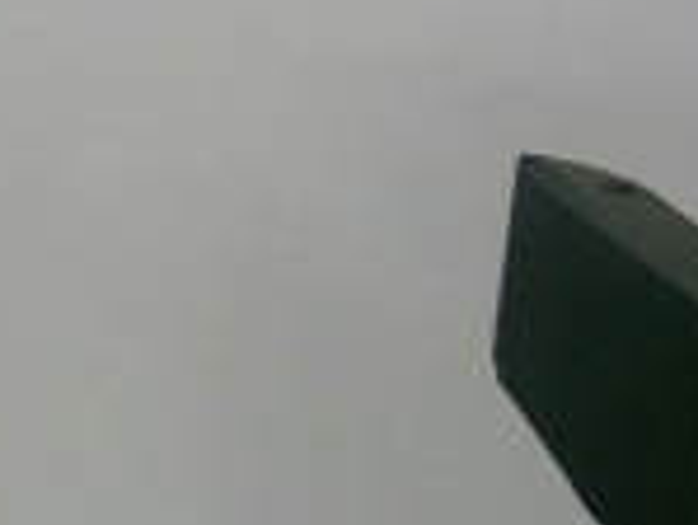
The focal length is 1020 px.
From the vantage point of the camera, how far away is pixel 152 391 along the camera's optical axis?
23.7 centimetres

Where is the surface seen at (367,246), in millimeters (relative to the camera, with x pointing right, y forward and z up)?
(3, 247, 4)

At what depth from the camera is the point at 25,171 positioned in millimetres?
283

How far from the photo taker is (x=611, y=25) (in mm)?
268

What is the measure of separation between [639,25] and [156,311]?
0.14m

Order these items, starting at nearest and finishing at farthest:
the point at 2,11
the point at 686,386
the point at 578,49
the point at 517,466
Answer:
the point at 686,386, the point at 517,466, the point at 578,49, the point at 2,11

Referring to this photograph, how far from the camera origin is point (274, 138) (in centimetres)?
27.1

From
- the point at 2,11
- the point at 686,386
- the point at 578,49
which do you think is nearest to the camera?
the point at 686,386

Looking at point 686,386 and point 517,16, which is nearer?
point 686,386

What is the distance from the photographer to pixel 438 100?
10.47 inches

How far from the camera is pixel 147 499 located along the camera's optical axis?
22.3 centimetres

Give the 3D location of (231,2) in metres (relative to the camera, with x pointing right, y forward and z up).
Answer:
(-0.035, 0.302, 0.078)

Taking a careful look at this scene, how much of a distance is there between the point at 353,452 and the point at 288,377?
0.076ft

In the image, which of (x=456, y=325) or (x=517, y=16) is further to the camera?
(x=517, y=16)

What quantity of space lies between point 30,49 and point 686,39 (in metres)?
0.19

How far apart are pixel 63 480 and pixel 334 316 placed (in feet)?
0.24

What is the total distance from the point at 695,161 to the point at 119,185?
0.460ft

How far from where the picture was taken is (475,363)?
0.23 meters

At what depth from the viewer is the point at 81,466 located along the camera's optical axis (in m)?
0.23

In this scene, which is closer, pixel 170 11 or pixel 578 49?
pixel 578 49

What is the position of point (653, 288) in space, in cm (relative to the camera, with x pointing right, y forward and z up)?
(2.3, 8.7, -0.2)

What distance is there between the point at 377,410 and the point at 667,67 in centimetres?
10.9

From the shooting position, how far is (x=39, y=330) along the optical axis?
0.827 feet
